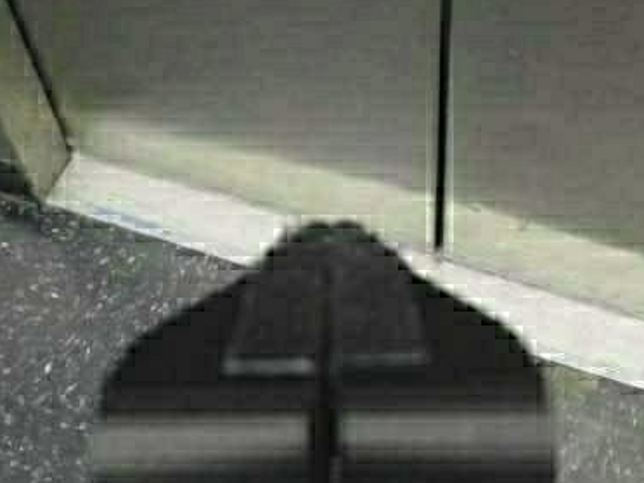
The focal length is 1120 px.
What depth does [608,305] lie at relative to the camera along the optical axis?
1158 mm

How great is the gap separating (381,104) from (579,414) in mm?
406

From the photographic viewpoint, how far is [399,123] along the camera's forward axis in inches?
39.98

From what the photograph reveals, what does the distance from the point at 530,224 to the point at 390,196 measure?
150 millimetres

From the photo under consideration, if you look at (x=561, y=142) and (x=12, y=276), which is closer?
(x=561, y=142)

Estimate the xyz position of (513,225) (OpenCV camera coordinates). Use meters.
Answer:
(0.188, -0.015, 1.087)

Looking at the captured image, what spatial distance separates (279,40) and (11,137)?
42.0 cm

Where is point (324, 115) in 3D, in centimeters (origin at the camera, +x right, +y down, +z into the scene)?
(0.3, -12.2, 106.3)

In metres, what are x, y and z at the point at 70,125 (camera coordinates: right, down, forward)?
(-0.297, -0.138, 1.321)

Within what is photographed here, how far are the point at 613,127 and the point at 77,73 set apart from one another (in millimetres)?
603

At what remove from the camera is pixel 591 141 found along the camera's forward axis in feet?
2.995

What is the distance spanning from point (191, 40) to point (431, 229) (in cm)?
31.3

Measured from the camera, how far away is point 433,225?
114.6 centimetres

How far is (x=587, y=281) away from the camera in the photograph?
1123mm

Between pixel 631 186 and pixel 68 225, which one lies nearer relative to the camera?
pixel 631 186

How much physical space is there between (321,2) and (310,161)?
0.262 meters

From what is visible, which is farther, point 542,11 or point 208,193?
point 208,193

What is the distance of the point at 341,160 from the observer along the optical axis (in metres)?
1.117

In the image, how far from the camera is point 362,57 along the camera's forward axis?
95.6cm

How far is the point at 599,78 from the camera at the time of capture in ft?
2.738

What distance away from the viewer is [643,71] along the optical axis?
31.69 inches
